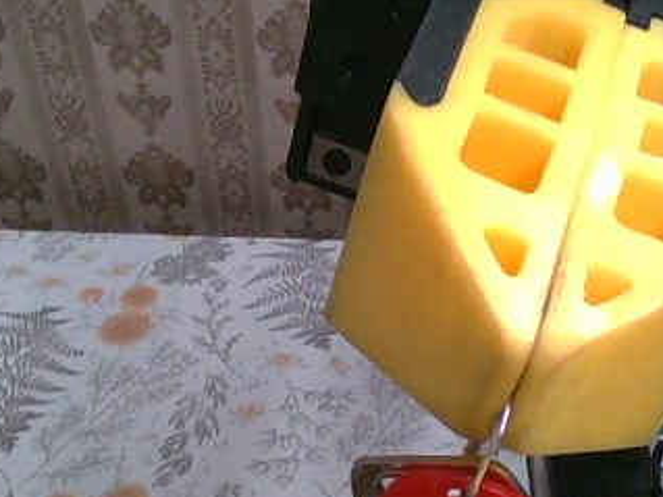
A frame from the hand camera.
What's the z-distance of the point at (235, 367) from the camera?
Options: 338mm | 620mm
620mm

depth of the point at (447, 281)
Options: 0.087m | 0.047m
0.087m

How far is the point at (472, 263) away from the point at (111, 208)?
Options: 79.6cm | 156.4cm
79.6cm

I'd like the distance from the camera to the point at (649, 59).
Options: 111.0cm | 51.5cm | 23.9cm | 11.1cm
11.1cm

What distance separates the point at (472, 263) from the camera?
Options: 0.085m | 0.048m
0.085m

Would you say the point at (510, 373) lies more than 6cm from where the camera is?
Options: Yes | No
Yes

